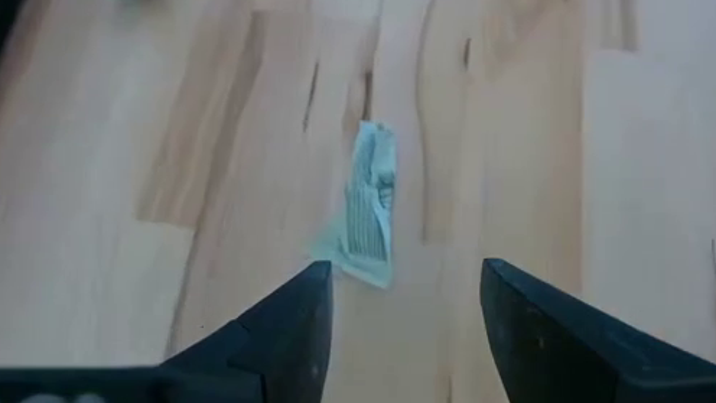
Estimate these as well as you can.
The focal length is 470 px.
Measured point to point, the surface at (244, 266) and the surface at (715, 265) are 157 mm apart.
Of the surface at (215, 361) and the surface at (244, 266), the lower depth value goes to the surface at (215, 361).
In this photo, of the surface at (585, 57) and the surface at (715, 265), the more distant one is the surface at (585, 57).
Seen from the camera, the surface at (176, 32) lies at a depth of 186 mm.
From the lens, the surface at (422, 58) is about 179 mm away.
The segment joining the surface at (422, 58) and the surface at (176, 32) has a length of 98 mm.
